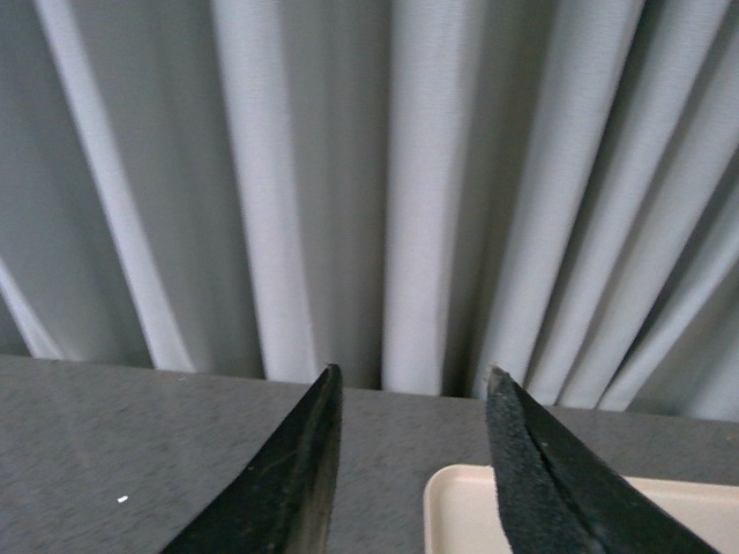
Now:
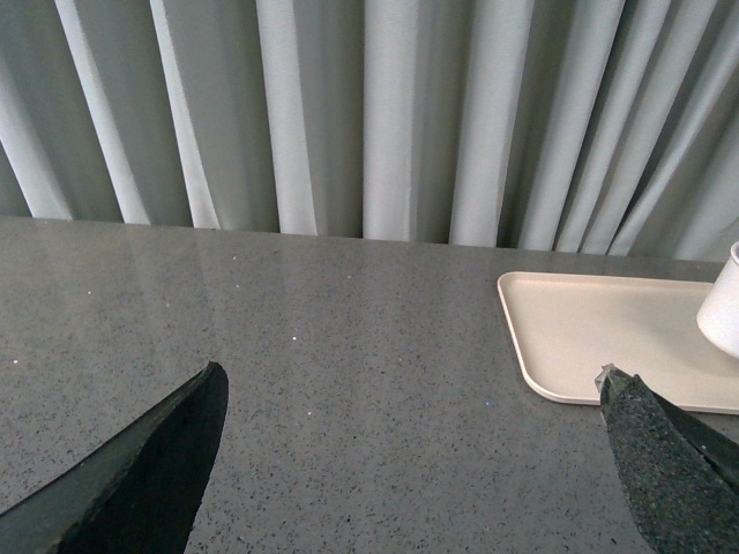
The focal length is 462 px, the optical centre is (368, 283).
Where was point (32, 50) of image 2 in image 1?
out of view
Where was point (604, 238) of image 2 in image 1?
[592, 389]
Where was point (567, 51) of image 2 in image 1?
[529, 147]
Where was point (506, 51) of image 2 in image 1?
[433, 147]
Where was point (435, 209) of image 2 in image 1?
[357, 341]
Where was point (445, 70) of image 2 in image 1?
[350, 165]
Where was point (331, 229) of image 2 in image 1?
[218, 361]
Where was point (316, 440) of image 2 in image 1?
out of view
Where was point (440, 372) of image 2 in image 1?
out of view
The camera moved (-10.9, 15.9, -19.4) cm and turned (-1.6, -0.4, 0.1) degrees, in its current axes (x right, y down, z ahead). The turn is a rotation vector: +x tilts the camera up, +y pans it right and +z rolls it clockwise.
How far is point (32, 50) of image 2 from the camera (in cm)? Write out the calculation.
Same point in image 1: out of view, so can't triangulate
Depth ≈ 61.1 cm
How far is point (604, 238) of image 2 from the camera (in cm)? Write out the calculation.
Same point in image 1: (592, 389)
Lens distortion: small
Without the rotation = (592, 389) rotated by (1.6, 0.4, -0.1) degrees = (595, 375)
Parallax in y = 375 - 238 = 137 px
Pixels from centre = 375 - 283 = 92 px
Depth = (focal length · move down - pixels from centre · move ahead) / parallax = (462 · 15.9 - 92 · (-19.4)) / 137 = (7345.8 - (-1784.8)) / 137 = 9130.6 / 137 = 66.6 cm
